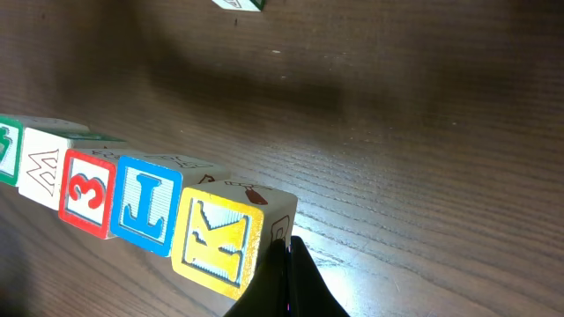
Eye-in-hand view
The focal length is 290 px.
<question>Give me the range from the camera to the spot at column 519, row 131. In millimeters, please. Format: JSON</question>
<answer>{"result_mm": 149}</answer>
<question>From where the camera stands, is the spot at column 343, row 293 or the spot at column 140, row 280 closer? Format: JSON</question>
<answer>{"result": "spot at column 343, row 293"}</answer>
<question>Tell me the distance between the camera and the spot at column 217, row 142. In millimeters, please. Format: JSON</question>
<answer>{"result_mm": 206}</answer>
